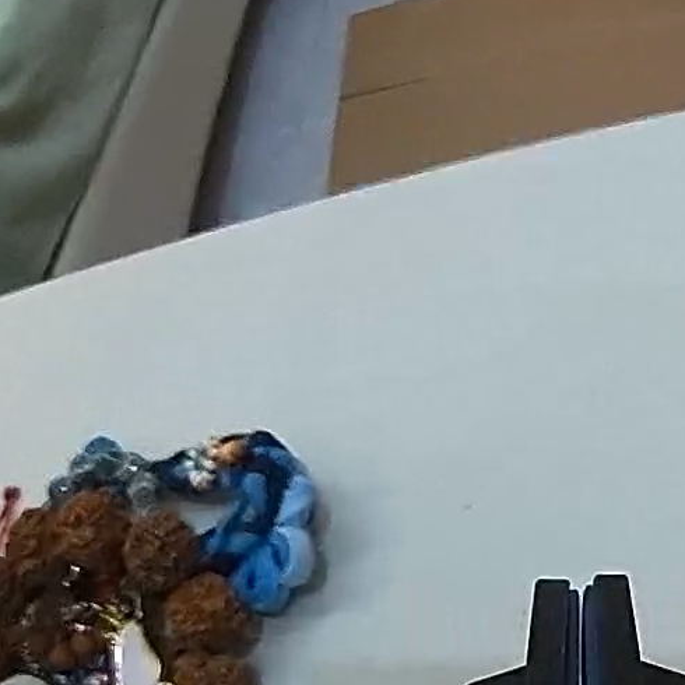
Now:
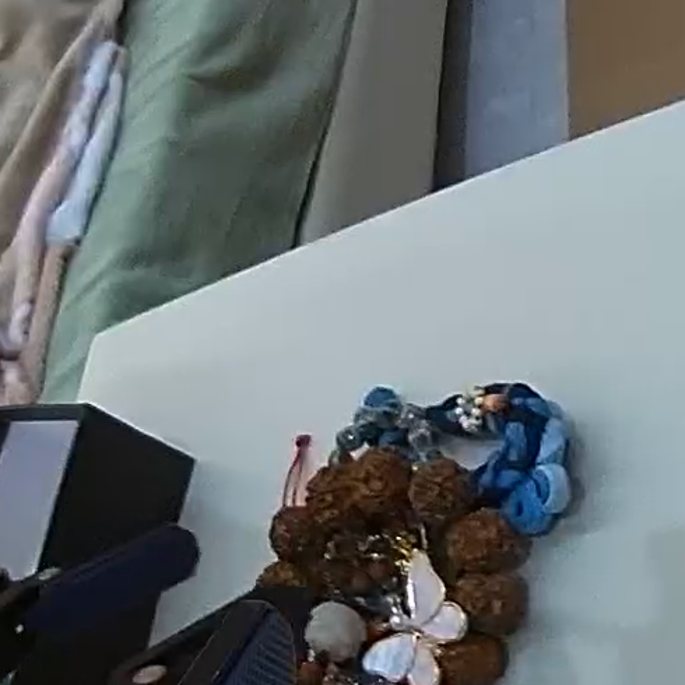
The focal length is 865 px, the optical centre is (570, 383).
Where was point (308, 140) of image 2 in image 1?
[60, 205]
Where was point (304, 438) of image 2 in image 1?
[13, 491]
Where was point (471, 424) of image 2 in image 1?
[202, 479]
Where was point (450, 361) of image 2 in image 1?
[187, 424]
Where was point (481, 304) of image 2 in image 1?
[224, 355]
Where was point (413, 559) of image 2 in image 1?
[124, 632]
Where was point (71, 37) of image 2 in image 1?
out of view
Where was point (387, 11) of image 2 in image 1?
[162, 91]
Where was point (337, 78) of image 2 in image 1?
[100, 149]
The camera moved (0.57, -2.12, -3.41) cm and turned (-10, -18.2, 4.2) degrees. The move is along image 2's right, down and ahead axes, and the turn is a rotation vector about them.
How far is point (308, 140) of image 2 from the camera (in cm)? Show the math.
Match in image 1: (60, 205)
Lens distortion: too large to triangulate
Estimated depth ≈ 68.9 cm
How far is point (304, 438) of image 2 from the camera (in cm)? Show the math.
Match in image 1: (13, 491)
Lens distortion: too large to triangulate
Estimated depth ≈ 30.9 cm
